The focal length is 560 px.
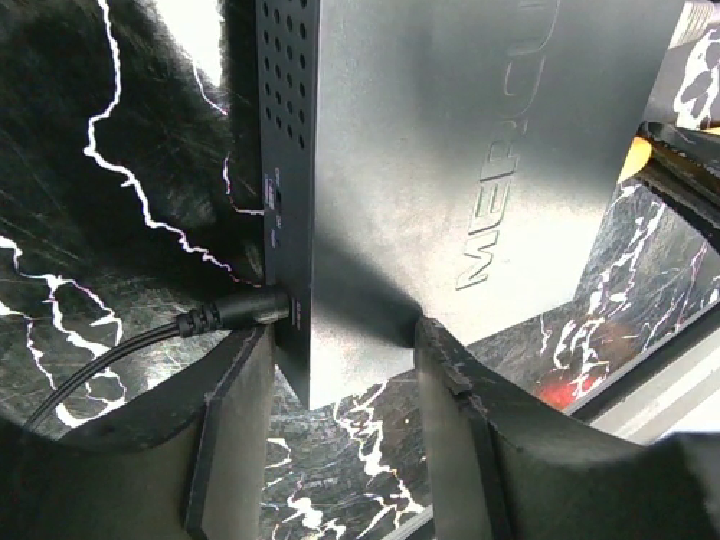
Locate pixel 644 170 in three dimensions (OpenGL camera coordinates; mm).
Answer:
(97, 34, -190)

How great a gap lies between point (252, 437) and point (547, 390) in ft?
0.705

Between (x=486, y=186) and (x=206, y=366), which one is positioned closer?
(x=206, y=366)

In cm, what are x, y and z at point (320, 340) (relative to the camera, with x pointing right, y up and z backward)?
(-0.9, -1.6, -13.0)

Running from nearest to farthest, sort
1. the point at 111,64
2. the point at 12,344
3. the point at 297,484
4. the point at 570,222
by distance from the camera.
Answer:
the point at 111,64, the point at 12,344, the point at 570,222, the point at 297,484

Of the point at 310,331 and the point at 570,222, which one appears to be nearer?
the point at 310,331

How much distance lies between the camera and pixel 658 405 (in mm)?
411

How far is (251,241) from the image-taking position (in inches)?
5.34

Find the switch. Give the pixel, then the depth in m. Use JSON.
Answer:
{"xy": [470, 97], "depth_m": 0.111}

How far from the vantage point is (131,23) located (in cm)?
9.5

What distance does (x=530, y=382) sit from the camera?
0.893 feet

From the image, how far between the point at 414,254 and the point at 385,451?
130mm

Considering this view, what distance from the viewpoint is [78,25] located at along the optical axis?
9.1cm

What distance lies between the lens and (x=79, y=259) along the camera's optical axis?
11.5 centimetres

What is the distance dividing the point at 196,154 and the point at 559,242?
4.04 inches

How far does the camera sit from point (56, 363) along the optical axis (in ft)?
0.415

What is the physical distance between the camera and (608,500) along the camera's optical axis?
4.5 centimetres

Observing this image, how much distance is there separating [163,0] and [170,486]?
0.079m
